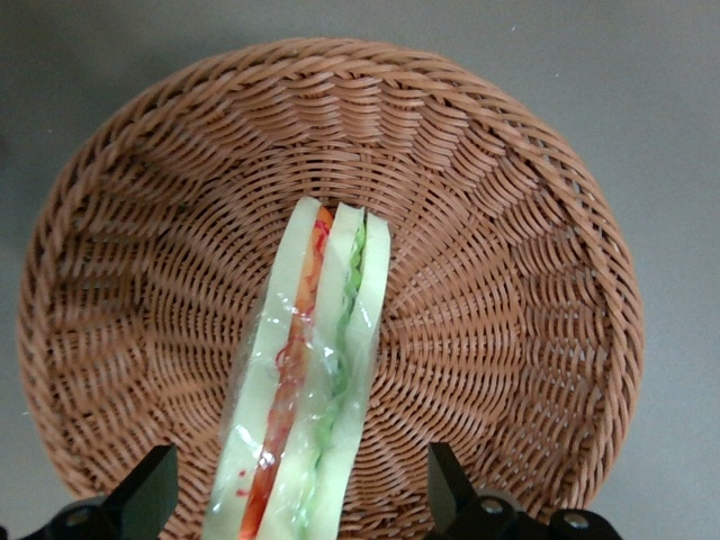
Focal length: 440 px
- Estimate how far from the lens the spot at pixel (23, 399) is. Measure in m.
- Around 0.270 metres.
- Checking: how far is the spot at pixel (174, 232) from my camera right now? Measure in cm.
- 23.0 centimetres or so.
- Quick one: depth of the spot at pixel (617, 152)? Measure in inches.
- The camera is 9.4 inches from the spot at pixel (617, 152).
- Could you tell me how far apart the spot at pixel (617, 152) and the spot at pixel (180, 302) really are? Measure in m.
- I'd say 0.253 metres.
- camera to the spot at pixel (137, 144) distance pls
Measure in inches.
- 7.4 inches or so.
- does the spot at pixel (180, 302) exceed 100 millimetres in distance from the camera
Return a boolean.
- True
